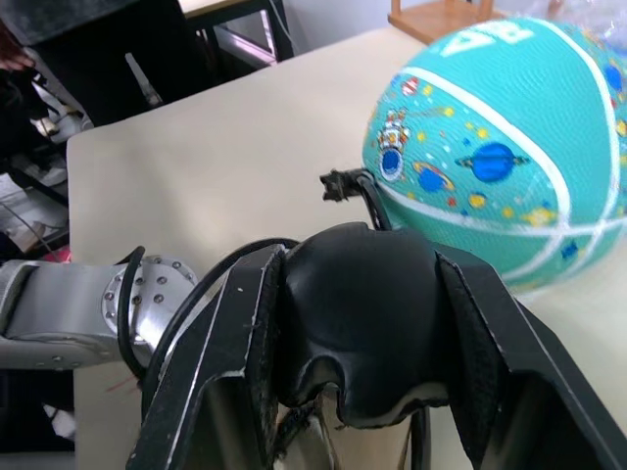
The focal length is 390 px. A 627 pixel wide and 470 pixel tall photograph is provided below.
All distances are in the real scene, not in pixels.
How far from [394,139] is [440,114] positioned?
2.8 centimetres

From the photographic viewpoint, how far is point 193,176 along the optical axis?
1.499ft

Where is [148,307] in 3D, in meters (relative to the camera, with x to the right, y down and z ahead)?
(-0.093, 0.042, 0.210)

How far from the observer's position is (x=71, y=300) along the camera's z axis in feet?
0.724

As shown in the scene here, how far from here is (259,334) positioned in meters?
0.063

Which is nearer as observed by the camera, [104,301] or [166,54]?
[104,301]

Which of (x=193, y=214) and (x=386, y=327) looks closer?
(x=386, y=327)

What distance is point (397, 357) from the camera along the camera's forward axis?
0.066 m

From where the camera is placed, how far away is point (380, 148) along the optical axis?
8.53 inches

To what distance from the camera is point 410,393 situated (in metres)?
0.064

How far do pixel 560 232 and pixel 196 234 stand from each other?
30.6 centimetres

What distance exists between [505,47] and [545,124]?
0.046 metres

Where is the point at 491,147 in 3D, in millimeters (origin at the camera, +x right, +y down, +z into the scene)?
(83, -40, 178)

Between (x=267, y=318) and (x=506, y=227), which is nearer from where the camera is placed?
(x=267, y=318)

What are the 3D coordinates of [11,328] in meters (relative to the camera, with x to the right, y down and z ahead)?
(-0.172, 0.054, 0.211)

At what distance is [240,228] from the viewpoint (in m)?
0.370

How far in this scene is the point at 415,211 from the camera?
0.208 meters

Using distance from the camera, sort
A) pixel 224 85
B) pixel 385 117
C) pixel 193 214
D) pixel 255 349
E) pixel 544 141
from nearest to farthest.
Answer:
1. pixel 255 349
2. pixel 544 141
3. pixel 385 117
4. pixel 193 214
5. pixel 224 85

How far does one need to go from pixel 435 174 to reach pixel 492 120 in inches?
1.41

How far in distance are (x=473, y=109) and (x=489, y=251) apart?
0.072 m

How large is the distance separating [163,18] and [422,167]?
3.023ft

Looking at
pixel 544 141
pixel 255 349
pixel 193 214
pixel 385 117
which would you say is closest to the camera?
pixel 255 349

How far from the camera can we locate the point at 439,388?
67 millimetres
